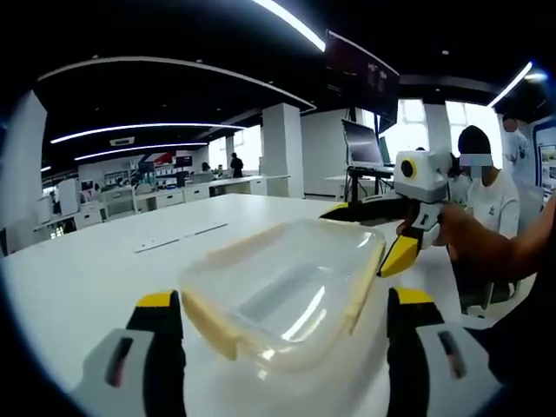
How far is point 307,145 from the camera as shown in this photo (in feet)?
16.751

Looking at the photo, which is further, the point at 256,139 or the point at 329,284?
the point at 256,139

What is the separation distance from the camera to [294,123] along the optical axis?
4303 millimetres

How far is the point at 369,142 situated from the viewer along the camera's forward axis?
881mm

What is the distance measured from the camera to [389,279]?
0.218 meters

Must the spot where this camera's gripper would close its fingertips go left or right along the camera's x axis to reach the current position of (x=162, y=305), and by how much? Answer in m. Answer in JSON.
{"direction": "left", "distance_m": 0.061}

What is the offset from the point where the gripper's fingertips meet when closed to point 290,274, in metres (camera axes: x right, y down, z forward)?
(0.014, 0.051, 0.138)

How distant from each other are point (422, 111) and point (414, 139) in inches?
31.42

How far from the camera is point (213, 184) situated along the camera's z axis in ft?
8.728

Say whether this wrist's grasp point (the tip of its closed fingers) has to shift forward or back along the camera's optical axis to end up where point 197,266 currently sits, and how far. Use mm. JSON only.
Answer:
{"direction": "forward", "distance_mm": 26}

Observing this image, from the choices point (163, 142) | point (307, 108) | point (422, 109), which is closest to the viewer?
point (422, 109)

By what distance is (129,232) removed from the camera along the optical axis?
0.465m

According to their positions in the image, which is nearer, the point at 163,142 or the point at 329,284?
the point at 329,284

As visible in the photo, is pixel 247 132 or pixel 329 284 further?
pixel 247 132

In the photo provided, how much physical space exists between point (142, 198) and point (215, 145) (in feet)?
14.452

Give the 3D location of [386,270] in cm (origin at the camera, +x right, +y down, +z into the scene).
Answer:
(8.3, 5.1, 12.4)

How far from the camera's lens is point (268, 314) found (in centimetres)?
18.0

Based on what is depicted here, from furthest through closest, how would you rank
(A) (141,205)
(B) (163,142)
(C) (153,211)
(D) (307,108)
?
(B) (163,142), (D) (307,108), (A) (141,205), (C) (153,211)

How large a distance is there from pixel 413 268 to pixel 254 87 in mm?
4119

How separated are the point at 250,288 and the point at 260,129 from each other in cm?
567.9

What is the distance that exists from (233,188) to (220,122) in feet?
10.296

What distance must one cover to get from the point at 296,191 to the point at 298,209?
12.718 feet

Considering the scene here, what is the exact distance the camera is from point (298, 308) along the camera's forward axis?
0.189m

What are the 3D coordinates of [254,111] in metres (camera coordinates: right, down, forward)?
(-0.806, -2.680, 4.595)

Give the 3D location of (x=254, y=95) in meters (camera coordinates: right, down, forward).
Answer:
(-0.668, -2.604, 3.647)

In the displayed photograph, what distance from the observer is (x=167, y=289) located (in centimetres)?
21.3

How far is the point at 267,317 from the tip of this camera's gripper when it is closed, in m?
0.089
